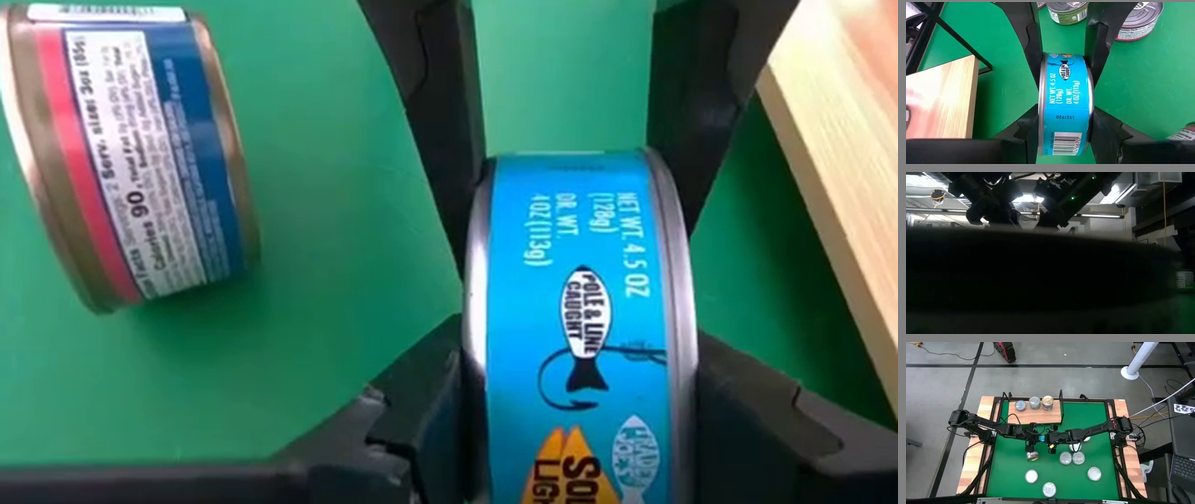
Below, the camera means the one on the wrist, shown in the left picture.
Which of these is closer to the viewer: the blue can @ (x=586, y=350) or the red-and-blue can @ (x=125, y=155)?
The blue can

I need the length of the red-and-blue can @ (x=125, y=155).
76 millimeters

